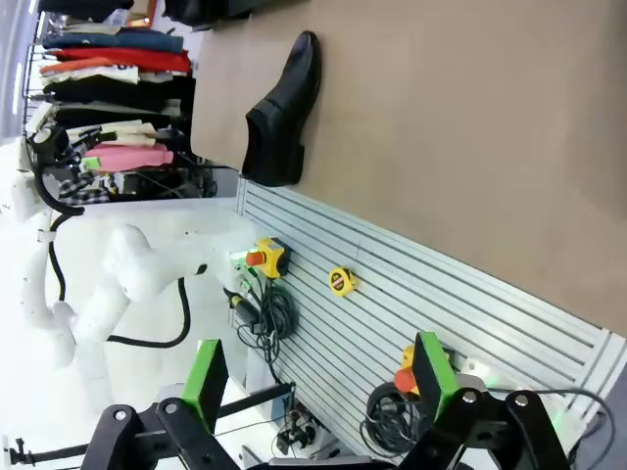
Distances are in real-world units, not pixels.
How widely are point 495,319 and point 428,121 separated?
1.042 feet

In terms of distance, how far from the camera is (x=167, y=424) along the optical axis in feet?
0.284

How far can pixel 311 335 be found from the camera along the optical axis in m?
0.870

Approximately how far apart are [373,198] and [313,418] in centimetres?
70.1

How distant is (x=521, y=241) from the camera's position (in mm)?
335

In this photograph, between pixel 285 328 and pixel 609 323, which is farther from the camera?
pixel 285 328

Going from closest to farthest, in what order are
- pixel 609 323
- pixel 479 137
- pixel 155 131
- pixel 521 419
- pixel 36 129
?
pixel 521 419 → pixel 609 323 → pixel 479 137 → pixel 36 129 → pixel 155 131

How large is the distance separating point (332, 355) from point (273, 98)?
1.925 feet

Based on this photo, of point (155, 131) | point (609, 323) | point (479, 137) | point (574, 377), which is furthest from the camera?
point (155, 131)

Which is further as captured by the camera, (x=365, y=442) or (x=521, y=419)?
(x=365, y=442)

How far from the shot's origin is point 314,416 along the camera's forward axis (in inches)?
35.20

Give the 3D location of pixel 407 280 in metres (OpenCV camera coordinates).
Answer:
(0.173, 0.071, 0.629)

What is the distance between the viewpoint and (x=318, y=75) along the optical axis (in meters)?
0.537

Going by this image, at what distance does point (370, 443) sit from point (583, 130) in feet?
2.432

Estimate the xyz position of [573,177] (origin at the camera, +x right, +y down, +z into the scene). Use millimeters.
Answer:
(259, -63, 281)

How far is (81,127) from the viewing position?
1.470m

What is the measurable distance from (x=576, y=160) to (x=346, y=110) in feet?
1.107

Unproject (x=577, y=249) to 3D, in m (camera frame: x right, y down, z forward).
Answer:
(0.265, 0.008, 0.285)

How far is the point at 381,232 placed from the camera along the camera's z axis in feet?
2.180

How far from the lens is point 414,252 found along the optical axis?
2.002ft

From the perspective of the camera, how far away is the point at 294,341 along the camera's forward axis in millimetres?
931

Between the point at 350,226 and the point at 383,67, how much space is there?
35.4cm

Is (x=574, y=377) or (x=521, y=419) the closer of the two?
(x=521, y=419)
